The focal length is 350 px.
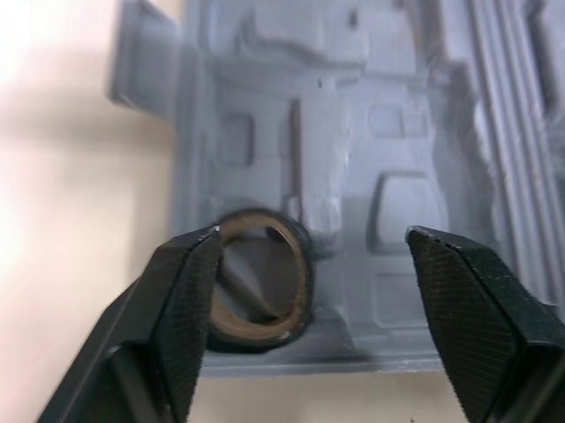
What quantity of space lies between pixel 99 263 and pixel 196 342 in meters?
0.060

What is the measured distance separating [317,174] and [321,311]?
0.160 ft

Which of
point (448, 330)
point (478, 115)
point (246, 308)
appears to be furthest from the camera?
point (478, 115)

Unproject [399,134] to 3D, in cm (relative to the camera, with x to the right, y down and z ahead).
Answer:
(4.7, -3.0, 14.0)

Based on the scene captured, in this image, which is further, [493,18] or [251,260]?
[493,18]

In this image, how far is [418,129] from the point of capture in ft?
0.462

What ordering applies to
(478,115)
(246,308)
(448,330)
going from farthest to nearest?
(478,115)
(246,308)
(448,330)

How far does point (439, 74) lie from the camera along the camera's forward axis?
0.146m

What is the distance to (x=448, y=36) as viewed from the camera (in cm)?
14.6

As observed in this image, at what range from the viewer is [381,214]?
13.0 centimetres

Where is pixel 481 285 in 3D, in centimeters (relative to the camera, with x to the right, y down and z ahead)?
(3.9, 1.5, 6.7)

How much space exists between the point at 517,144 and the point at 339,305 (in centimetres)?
9.2

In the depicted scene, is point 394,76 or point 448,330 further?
point 394,76

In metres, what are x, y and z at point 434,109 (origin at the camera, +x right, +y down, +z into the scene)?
(0.063, -0.041, 0.143)

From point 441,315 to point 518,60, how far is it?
12.2 centimetres

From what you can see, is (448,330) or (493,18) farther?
(493,18)

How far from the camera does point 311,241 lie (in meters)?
0.120

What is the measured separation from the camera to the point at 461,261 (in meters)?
0.075

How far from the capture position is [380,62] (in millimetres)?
146

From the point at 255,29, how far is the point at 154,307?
4.59 inches

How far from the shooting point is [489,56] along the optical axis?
140 mm

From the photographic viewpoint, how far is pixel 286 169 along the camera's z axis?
5.05 inches

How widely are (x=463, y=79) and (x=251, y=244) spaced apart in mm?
110
